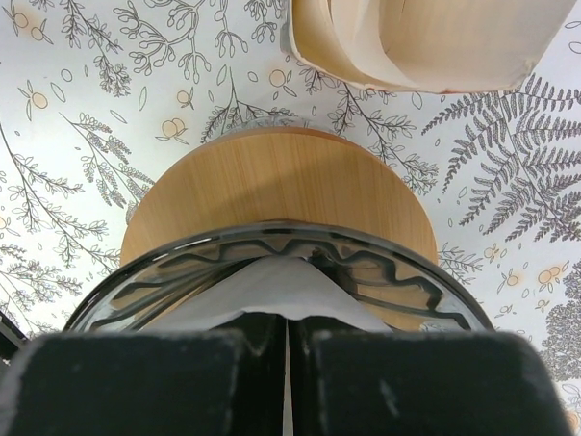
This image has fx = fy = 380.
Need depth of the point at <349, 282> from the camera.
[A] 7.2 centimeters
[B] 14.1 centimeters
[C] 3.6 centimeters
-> B
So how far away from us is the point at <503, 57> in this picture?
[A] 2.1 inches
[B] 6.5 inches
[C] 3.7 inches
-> C
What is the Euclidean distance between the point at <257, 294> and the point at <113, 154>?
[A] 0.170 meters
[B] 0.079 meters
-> A
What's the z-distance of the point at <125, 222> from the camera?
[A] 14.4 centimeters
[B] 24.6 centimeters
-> B
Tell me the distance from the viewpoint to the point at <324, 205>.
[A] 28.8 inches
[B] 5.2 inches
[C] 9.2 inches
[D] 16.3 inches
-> B
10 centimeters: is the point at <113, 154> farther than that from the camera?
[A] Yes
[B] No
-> A
